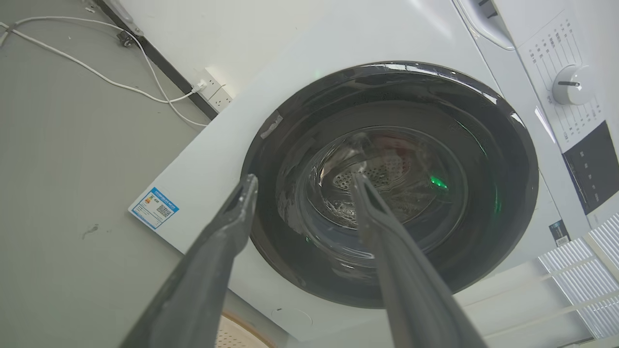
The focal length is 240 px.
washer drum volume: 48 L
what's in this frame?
A two-fingered gripper is pointed at the round dark door of a white front-loading washing machine, with a grey floor and white cables off to the side.
Work out how far the surface at (346, 239) is from the camera's viewpoint. No need to be exact.
About 0.53 m.
Which is the more faraway one, the surface at (230, 122) or the wall socket at pixel (218, 96)?
The wall socket at pixel (218, 96).
Distance between the surface at (410, 92) and the wall socket at pixel (218, 96) please
No need to be exact.
About 0.92 m.
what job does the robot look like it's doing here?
Probably loading, unloading or opening a washer
Distance from camera to the surface at (410, 92): does it exceed 0.2 m? Reply YES or NO.
YES.
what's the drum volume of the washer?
The washer's drum volume is 48 L.
